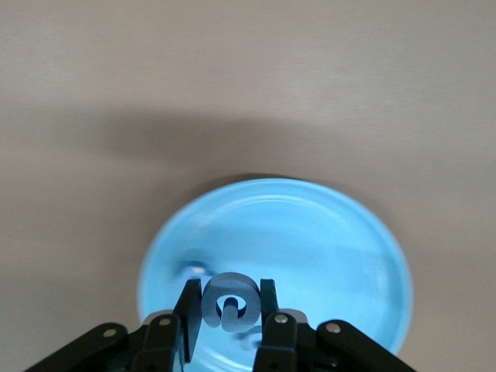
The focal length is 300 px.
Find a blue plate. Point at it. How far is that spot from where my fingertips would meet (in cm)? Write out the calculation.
Where the fingertips would meet: at (230, 296), depth ≈ 16.4 cm
Blue plate: at (298, 234), depth ≈ 22.9 cm
Forward = object depth - fingertip depth = 22.9 - 16.4 = 6.5 cm
Right of the fingertips ≈ 4.8 cm
Down from the fingertips ≈ -2.4 cm
Straight-line distance = sqrt(forward^2 + right^2 + down^2) = sqrt(6.5^2 + 4.8^2 + (-2.4)^2) = 8.4 cm
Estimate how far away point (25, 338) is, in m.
0.263
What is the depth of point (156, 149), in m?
0.222
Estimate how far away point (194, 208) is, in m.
0.207
